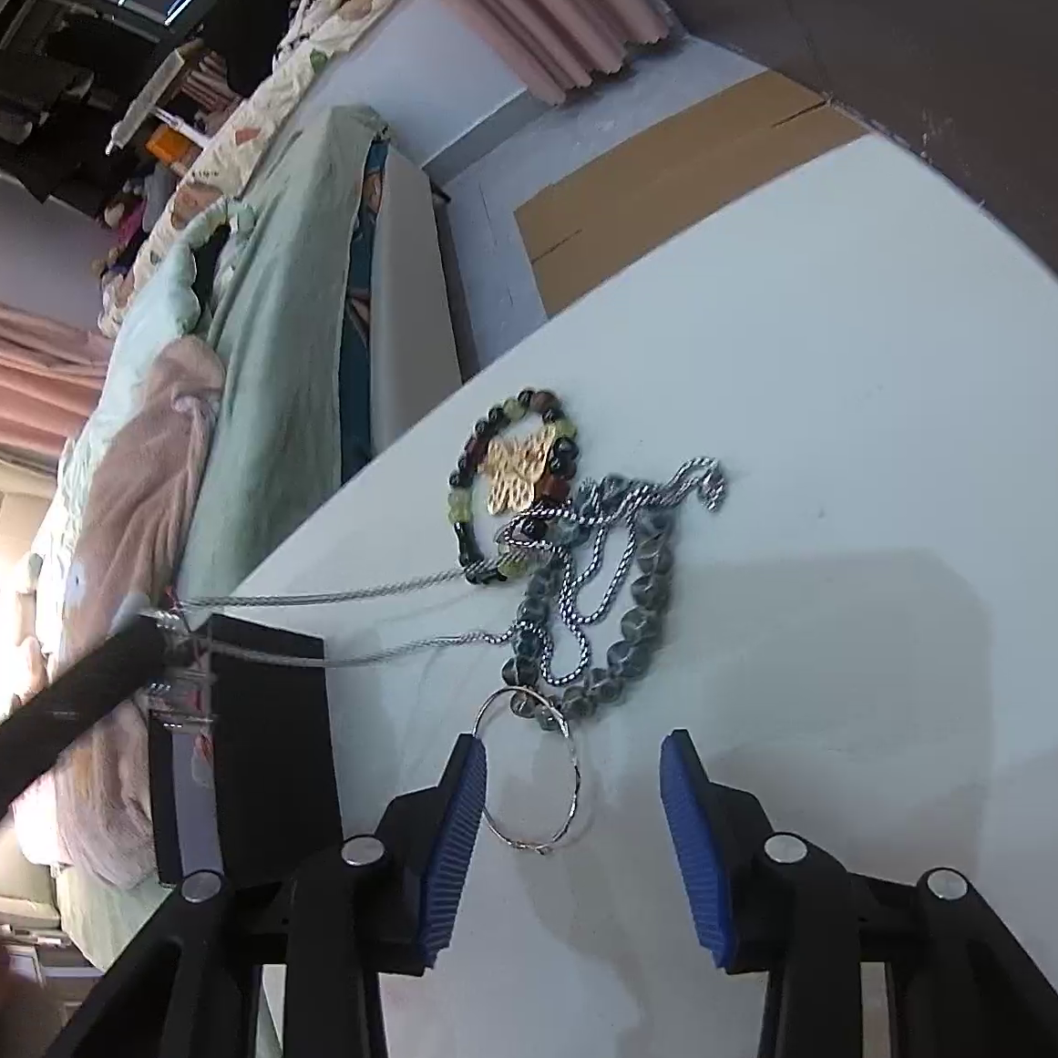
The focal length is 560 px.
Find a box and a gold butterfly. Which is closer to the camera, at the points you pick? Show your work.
Box: at (663, 179), depth ~ 81.7 cm
Gold butterfly: at (512, 459), depth ~ 19.5 cm
Depths: 19.5 < 81.7
Answer: gold butterfly
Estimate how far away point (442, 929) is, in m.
0.075
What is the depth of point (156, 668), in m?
0.124
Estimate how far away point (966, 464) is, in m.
0.112
